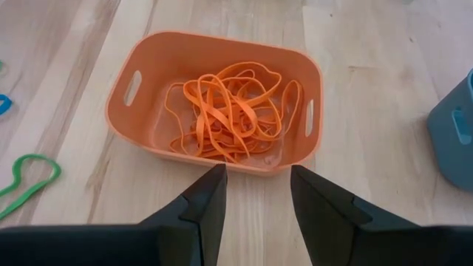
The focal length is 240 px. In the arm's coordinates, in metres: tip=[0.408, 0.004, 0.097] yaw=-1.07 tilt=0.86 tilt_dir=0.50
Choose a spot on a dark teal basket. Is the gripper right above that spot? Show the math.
Dark teal basket: pixel (451, 117)
Spot straight below the gripper: (249, 215)
Gap right in the image ≈ 0.172 m
Gap up in the image ≈ 0.075 m
Image right, in the arm's axes = (cos(yaw), sin(yaw)) = (cos(-1.07), sin(-1.07)) = (0.480, -0.877)
Image up, in the arm's axes = (-sin(yaw), cos(yaw)) = (0.877, 0.480)
Move = gap right × image right + gap up × image up = 0.172 × (0.480, -0.877) + 0.075 × (0.877, 0.480) = (0.148, -0.115) m
Goal = tip + move = (0.408, 0.004) + (0.148, -0.115) = (0.556, -0.111) m
Distance to move = √(0.148² + (-0.115)²) = 0.187 m
Lined up (within 0.02 m)? 0.187 ≥ 0.02, so no
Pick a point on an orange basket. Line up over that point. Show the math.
Orange basket: pixel (173, 56)
Spot straight below the gripper: (249, 215)
Gap right in the image ≈ -0.069 m
Gap up in the image ≈ 0.131 m
Image right, in the arm's axes = (cos(yaw), sin(yaw)) = (cos(-1.07), sin(-1.07)) = (0.480, -0.877)
Image up, in the arm's axes = (-sin(yaw), cos(yaw)) = (0.877, 0.480)
Move = gap right × image right + gap up × image up = -0.069 × (0.480, -0.877) + 0.131 × (0.877, 0.480) = (0.082, 0.123) m
Goal = tip + move = (0.408, 0.004) + (0.082, 0.123) = (0.490, 0.127) m
Distance to move = √(0.082² + 0.123²) = 0.148 m
Lined up to begin with (within 0.02 m)? 0.148 ≥ 0.02, so no
